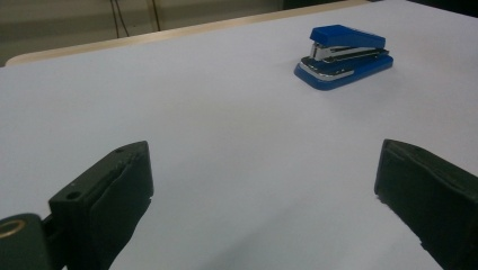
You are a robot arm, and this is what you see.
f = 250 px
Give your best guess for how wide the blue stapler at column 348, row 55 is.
2.7 inches
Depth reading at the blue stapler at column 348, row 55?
11.4 inches
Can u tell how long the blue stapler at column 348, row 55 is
4.6 inches
